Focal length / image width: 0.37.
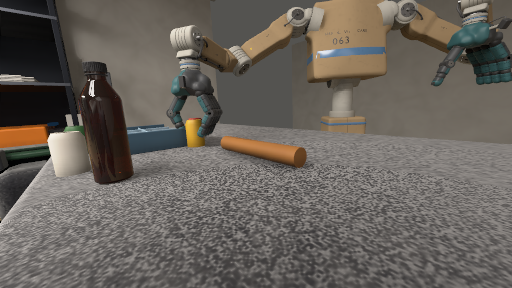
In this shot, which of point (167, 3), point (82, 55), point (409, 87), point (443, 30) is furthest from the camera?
point (409, 87)

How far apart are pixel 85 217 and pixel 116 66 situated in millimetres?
3730

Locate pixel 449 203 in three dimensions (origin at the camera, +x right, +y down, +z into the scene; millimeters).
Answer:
(222, 68, 230)

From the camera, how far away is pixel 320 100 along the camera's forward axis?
5.45 metres

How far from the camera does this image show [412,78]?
388.5 centimetres

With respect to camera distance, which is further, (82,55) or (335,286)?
(82,55)

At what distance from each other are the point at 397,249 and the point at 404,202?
0.317ft

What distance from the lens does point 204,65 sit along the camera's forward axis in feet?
13.27

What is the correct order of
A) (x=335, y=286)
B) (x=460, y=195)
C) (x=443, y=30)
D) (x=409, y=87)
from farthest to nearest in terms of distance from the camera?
(x=409, y=87) → (x=443, y=30) → (x=460, y=195) → (x=335, y=286)

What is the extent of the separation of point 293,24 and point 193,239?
1.00 m

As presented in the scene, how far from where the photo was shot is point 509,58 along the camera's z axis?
2.198 ft

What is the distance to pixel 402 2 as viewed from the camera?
2.907ft

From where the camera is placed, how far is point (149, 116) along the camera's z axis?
11.501ft

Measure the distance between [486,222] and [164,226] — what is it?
31.8 cm

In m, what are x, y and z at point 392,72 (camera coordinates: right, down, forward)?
(2.795, -1.464, 4.115)

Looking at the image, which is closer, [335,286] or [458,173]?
[335,286]

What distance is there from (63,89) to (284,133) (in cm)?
274.9

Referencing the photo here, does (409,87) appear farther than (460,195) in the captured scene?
Yes

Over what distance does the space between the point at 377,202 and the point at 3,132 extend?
2.90 meters

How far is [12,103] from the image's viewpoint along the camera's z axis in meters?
2.31

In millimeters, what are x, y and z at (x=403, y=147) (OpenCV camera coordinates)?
(371, 9, 506)

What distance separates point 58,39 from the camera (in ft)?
6.29

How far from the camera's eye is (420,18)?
35.25 inches
